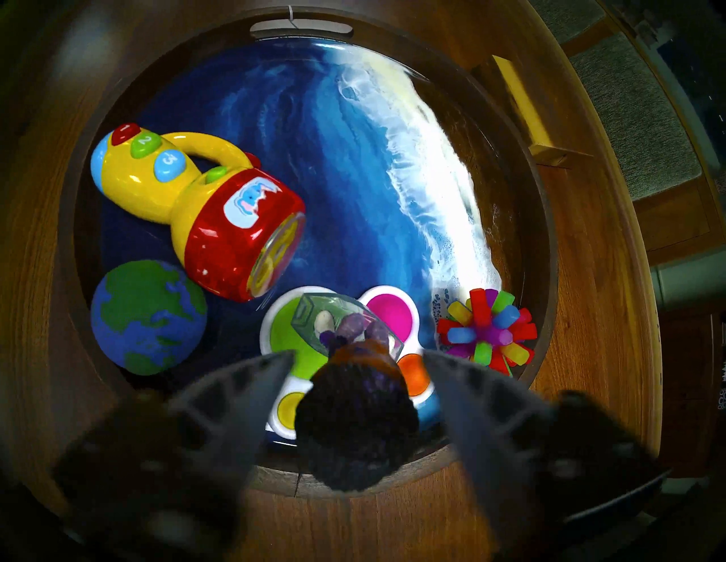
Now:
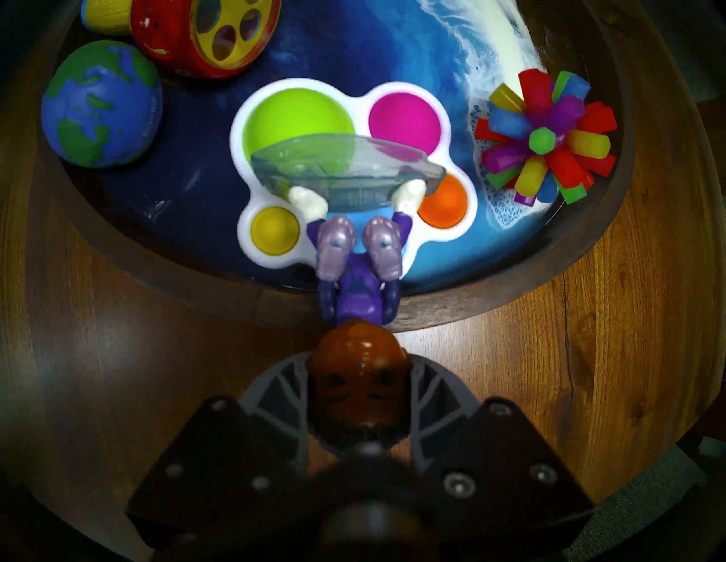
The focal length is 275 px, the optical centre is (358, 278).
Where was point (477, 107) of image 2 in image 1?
[437, 295]
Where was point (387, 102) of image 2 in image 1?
[375, 303]
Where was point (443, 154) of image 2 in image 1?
[414, 340]
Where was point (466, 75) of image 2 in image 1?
[430, 269]
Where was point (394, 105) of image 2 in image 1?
[380, 305]
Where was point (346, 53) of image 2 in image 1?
[345, 258]
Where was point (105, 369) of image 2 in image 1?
hidden
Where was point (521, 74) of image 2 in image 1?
[471, 292]
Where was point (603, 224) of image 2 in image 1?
[525, 386]
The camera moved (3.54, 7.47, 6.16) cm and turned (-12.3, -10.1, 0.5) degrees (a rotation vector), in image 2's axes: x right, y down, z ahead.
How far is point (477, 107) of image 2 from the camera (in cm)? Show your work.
Same point in image 1: (437, 295)
Lens distortion: too large to triangulate
Depth by eye: about 16.5 cm
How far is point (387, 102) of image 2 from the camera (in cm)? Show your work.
Same point in image 1: (375, 303)
Lens distortion: too large to triangulate
Depth by eye: about 14.8 cm
